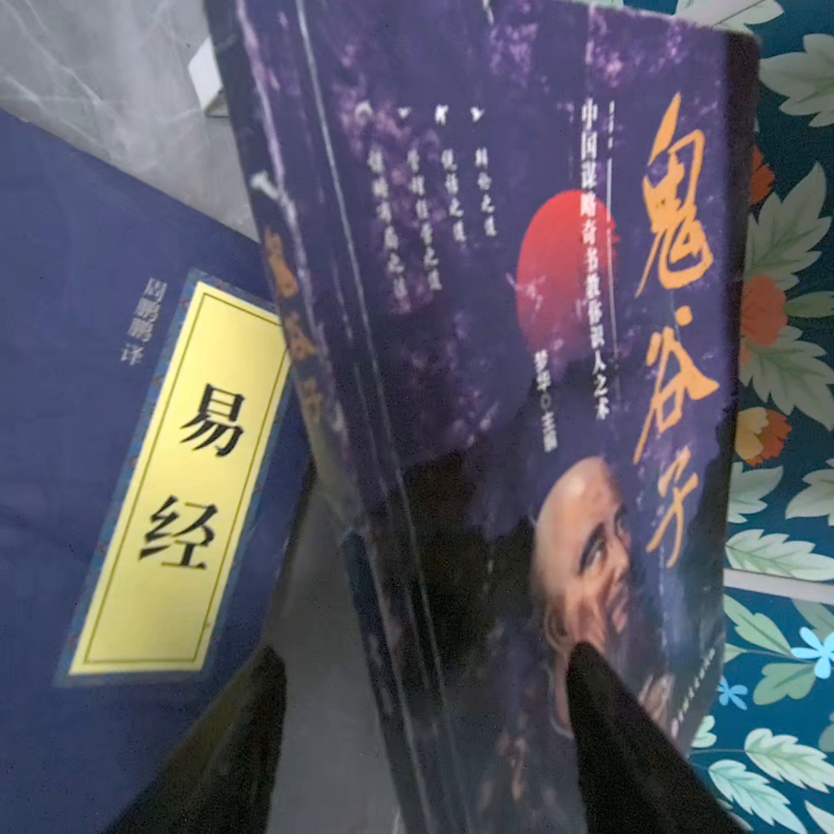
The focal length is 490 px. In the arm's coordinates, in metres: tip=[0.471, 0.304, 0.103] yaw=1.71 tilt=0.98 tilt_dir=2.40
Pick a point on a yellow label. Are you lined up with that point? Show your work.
Yellow label: pixel (172, 549)
Spot straight below the gripper: (414, 667)
Error right in the image: about -0.016 m
Error up in the image: about 0.014 m
Image right, in the arm's axes = (cos(yaw), sin(yaw)) = (cos(1.71), sin(1.71)) = (-0.139, 0.990)
Image up, in the arm's axes = (-sin(yaw), cos(yaw)) = (-0.990, -0.139)
Move = error right * image right + error up * image up = -0.016 * (-0.139, 0.990) + 0.014 * (-0.990, -0.139) = (-0.012, -0.018) m
New position = tip + move = (0.471, 0.304) + (-0.012, -0.018) = (0.459, 0.286) m
Distance to move = sqrt((-0.012)^2 + (-0.018)^2) = 0.022 m
Lined up (within 0.02 m)? 0.022 >= 0.02, so no
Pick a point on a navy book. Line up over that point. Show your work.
Navy book: pixel (494, 147)
Spot straight below the gripper: (414, 667)
Error right in the image: about -0.001 m
Error up in the image: about 0.090 m
Image right, in the arm's axes = (cos(yaw), sin(yaw)) = (cos(1.71), sin(1.71)) = (-0.139, 0.990)
Image up, in the arm's axes = (-sin(yaw), cos(yaw)) = (-0.990, -0.139)
Move = error right * image right + error up * image up = -0.001 * (-0.139, 0.990) + 0.090 * (-0.990, -0.139) = (-0.089, -0.013) m
New position = tip + move = (0.471, 0.304) + (-0.089, -0.013) = (0.382, 0.291) m
Distance to move = sqrt((-0.089)^2 + (-0.013)^2) = 0.090 m
Lined up already (within 0.02 m)? 0.090 >= 0.02, so no
